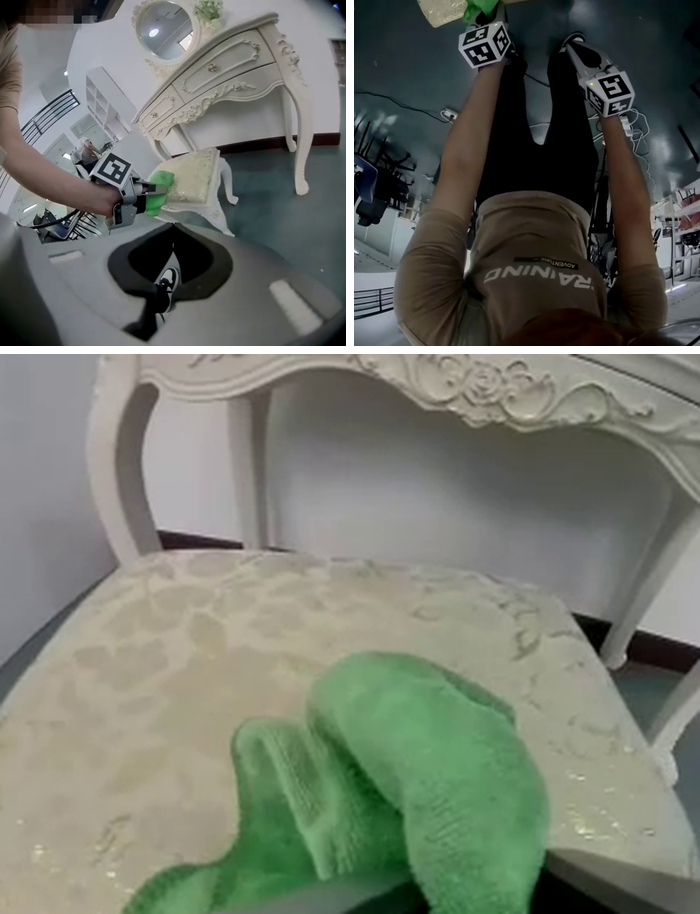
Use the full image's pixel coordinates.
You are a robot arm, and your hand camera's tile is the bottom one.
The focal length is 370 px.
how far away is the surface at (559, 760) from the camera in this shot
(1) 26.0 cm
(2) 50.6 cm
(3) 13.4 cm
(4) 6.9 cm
(3)
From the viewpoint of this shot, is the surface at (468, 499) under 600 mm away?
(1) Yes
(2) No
(2)
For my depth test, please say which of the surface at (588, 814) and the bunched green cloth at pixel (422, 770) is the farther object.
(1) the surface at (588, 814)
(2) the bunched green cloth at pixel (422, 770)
(1)
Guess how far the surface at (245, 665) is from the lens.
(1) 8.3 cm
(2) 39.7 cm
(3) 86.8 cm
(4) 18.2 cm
(4)
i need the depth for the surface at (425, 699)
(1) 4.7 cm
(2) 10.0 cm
(2)
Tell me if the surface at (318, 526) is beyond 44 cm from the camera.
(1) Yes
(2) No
(1)
